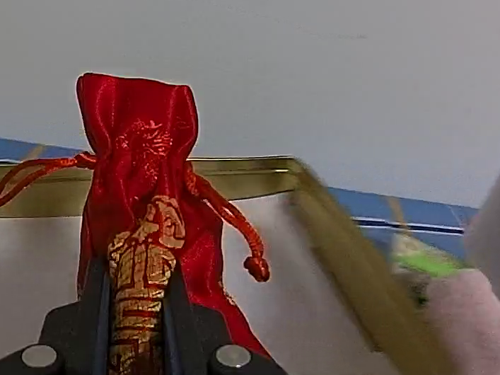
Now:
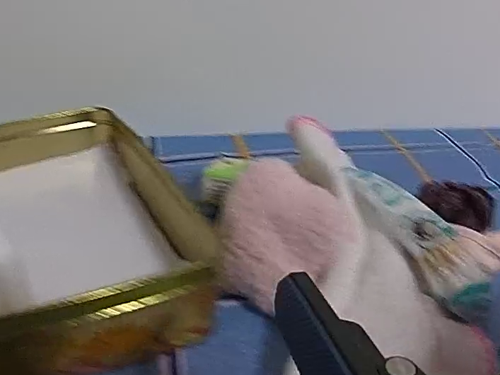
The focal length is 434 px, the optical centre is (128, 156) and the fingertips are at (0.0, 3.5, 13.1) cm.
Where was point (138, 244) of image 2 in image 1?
[332, 321]
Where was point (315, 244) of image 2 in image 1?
out of view
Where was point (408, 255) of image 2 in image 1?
out of view
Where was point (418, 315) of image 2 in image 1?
out of view
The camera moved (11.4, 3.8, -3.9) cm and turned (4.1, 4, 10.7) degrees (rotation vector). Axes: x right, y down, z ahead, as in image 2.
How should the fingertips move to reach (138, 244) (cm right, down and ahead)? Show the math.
In image 1: (332, 321)
Lens distortion: too large to triangulate
Depth ≈ 25.2 cm
Right of the camera = (x − centre x) × depth ÷ focal length = (138 − 128) × 25.2 ÷ 434 = 0.6 cm
Down from the camera = (y − centre y) × depth ÷ focal length = (244 − 156) × 25.2 ÷ 434 = 5.1 cm
From the fingertips = (right, down, depth) − fingertips = (0.6, 5.1, 25.2) − (0.0, 3.5, 13.1) = (0.6, 1.6, 12.1) cm
If I closed now, would that point be between the fingertips? no
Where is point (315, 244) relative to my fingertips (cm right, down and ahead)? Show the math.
In image 1: out of view, so can't triangulate
Depth ≈ 19.0 cm
Right of the camera ≈ 8.9 cm
Down from the camera ≈ 4.2 cm
From the fingertips = (right, down, depth) − fingertips = (8.9, 4.2, 19.0) − (0.0, 3.5, 13.1) = (8.9, 0.7, 5.9) cm
If I closed now, would that point be between the fingertips? no
